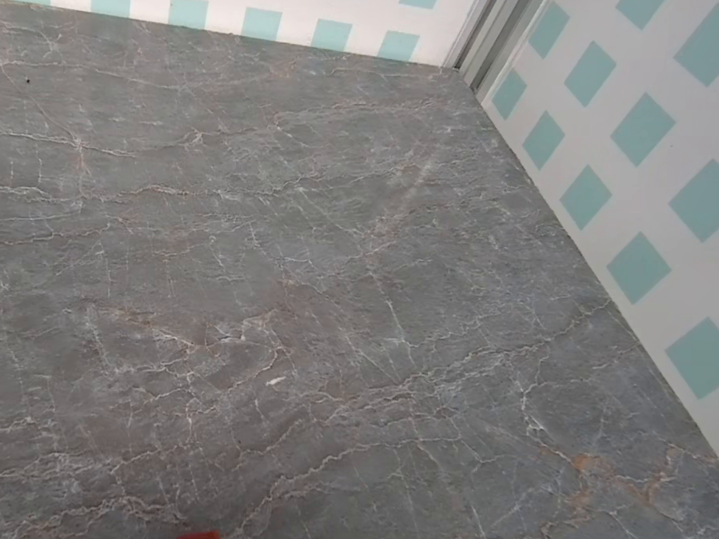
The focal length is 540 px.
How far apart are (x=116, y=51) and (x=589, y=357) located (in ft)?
1.054

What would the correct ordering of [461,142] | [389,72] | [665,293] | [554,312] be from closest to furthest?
1. [554,312]
2. [665,293]
3. [461,142]
4. [389,72]

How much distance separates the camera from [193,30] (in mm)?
388

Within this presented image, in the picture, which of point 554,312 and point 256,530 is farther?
point 554,312

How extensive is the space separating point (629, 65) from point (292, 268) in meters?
0.268

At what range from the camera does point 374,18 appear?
485 millimetres

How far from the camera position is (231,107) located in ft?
1.111

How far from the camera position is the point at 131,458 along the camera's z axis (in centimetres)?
17.0

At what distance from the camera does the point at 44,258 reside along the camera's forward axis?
207 mm

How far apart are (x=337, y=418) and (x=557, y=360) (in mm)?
125

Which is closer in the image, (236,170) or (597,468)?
(597,468)

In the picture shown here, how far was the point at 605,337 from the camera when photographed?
0.324 m

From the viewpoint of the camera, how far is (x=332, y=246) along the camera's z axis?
0.935 feet

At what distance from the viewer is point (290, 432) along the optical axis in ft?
0.673

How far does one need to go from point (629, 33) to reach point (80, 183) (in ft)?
1.163

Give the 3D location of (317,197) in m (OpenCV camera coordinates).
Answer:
(-0.026, -0.038, 0.309)

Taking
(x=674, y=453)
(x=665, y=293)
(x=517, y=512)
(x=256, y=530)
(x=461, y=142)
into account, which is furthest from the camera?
(x=461, y=142)

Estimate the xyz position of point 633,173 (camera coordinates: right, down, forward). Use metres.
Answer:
(0.156, -0.054, 0.398)

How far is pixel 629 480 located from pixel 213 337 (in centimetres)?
17.9

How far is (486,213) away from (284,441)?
0.209 metres

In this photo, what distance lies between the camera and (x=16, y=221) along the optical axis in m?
0.213

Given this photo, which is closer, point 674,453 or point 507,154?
point 674,453

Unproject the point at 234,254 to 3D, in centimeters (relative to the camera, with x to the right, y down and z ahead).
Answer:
(-6.1, -0.7, 25.4)
